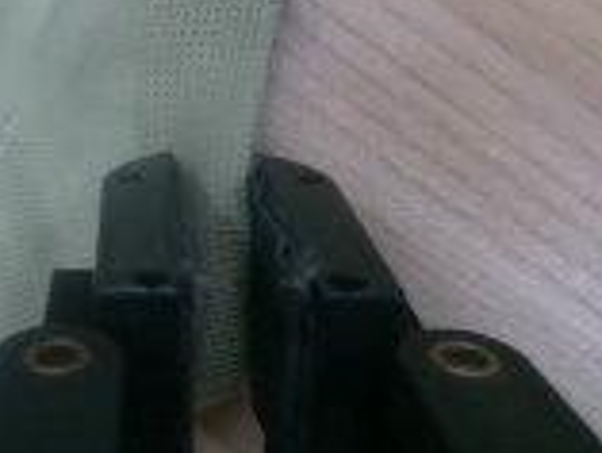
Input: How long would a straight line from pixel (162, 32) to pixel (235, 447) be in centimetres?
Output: 5.0
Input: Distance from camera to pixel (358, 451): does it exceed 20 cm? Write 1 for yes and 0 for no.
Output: 0
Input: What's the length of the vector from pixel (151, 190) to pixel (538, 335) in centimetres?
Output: 5.8
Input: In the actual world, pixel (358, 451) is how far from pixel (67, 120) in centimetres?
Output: 5.1
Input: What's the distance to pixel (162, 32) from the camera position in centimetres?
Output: 10.1
